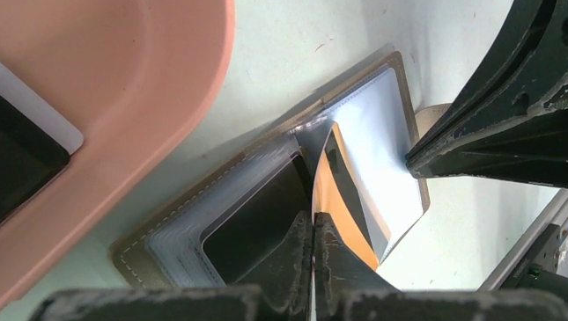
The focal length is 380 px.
**Question:** Am I right that the point at 550,277 is closer to the camera than the peach-orange oval tray at 163,60, or not? True or false?
**Answer:** false

**Question:** Who's farther from the camera here, the point at 497,193 or the yellow-orange credit card at 340,193?
**Answer:** point at 497,193

**Question:** Find out if the point at 76,157 is farther than 0.07 meters from the camera
True or false?
**Answer:** true

**Question:** Please compute the straight-line distance between the peach-orange oval tray at 163,60 and the yellow-orange credit card at 340,193. In meters, please. Leave out the unit.
**Answer:** 0.092

**Question:** I want to know how far the point at 132,75 is from the camera. In meters, please. Leave out the unit.
**Answer:** 0.118

